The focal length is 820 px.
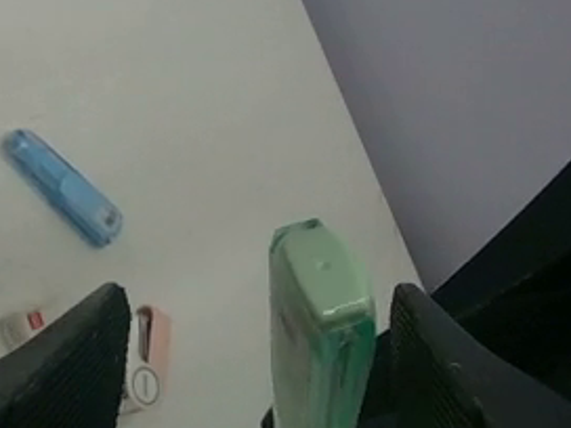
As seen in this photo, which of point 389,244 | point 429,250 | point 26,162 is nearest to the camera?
point 26,162

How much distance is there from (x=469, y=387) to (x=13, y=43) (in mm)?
451

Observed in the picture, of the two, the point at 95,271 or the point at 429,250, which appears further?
the point at 429,250

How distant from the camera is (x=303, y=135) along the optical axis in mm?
733

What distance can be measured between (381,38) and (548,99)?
0.179m

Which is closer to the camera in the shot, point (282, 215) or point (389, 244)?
point (282, 215)

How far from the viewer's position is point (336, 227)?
0.730m

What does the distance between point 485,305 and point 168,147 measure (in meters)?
0.410

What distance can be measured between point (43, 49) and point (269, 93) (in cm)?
24.5

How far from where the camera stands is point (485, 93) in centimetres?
79.6

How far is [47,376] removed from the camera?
4.08 inches

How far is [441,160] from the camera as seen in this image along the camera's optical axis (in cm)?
83.3

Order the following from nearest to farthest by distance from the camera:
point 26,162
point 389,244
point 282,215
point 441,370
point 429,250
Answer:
point 441,370 < point 26,162 < point 282,215 < point 389,244 < point 429,250

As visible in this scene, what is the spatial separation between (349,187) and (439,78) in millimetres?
150

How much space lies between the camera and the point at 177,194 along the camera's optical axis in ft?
1.859

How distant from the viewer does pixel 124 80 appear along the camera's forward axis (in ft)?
1.838

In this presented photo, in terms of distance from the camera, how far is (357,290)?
138 mm

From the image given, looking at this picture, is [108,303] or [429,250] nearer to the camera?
[108,303]

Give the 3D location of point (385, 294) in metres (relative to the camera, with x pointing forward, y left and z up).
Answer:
(0.763, -0.093, -0.075)

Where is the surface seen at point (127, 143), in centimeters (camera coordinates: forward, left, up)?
(54.3, 10.5, 4.7)

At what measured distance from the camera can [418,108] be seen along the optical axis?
830 mm

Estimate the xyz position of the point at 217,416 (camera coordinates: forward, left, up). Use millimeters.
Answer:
(529, 44, -130)

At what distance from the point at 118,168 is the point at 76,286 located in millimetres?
93
